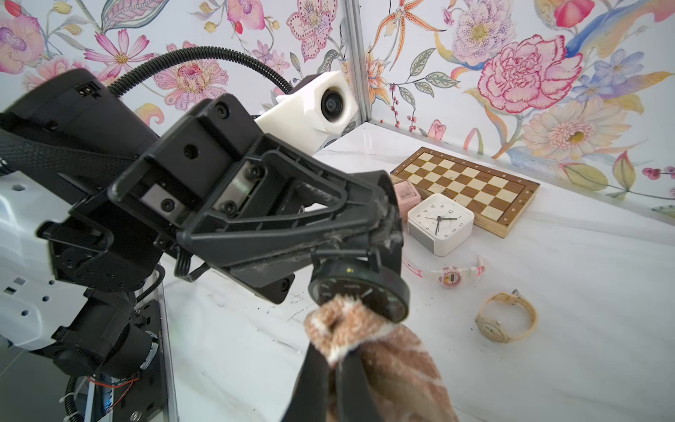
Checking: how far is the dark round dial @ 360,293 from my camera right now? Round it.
8 cm.
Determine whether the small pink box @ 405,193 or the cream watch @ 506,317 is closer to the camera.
The cream watch.
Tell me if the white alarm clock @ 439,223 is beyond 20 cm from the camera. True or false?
True.
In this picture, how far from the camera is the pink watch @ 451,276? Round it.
35 cm.
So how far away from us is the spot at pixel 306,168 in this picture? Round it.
10 cm.
